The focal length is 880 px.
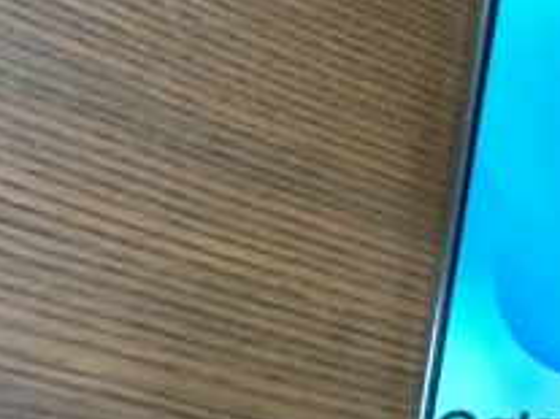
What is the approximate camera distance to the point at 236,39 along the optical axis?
16.4 cm

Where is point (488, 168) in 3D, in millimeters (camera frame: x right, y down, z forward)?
(39, -8, 164)

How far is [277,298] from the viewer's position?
17.4cm

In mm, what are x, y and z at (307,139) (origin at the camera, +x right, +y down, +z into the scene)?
(6, -13, 168)

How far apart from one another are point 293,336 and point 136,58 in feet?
0.19

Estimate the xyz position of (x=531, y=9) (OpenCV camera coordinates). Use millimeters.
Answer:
(45, -37, 157)

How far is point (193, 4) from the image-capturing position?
0.532 ft

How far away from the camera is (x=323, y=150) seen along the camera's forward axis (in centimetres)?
16.8

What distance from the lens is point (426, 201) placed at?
0.562 ft

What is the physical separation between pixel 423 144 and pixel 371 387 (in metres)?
0.05

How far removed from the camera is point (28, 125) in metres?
0.17

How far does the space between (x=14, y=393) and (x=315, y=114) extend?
0.07 metres

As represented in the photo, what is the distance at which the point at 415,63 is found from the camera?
166 mm

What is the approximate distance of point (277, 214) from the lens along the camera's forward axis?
17.1 cm

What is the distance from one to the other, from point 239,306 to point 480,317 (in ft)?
0.15

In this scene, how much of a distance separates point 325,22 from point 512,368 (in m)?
0.08

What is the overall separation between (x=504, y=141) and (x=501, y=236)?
0.02 metres

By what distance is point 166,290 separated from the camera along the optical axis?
0.566ft
